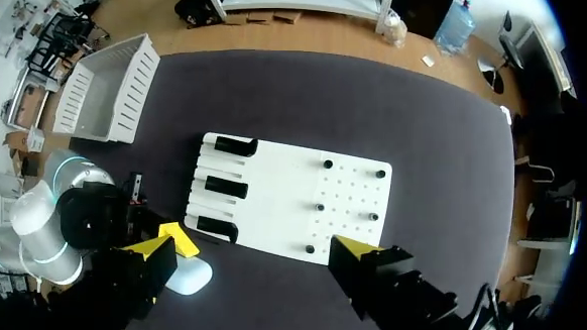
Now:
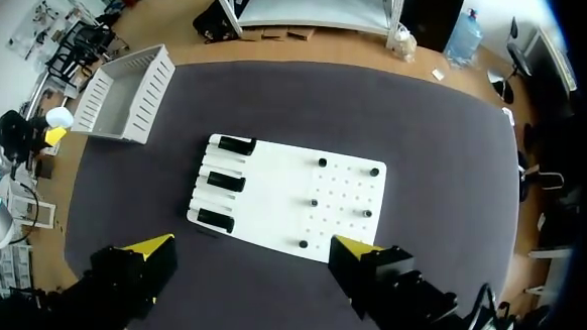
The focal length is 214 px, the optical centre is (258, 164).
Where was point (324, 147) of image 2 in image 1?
[326, 147]
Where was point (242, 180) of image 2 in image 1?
[244, 185]
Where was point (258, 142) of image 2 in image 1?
[260, 143]
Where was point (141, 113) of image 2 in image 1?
[126, 111]
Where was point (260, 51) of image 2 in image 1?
[248, 40]
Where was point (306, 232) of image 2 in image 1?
[312, 237]
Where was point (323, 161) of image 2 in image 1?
[328, 163]
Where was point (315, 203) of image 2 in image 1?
[321, 207]
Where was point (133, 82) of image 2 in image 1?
[115, 76]
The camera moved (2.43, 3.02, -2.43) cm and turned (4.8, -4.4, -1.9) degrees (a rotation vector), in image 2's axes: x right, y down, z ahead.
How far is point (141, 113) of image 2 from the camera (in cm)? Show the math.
Same point in image 1: (126, 111)
Lens distortion: too large to triangulate
Estimated depth: about 40.3 cm
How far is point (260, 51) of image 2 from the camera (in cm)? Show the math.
Same point in image 1: (248, 40)
Lens distortion: too large to triangulate
Estimated depth: about 137.7 cm
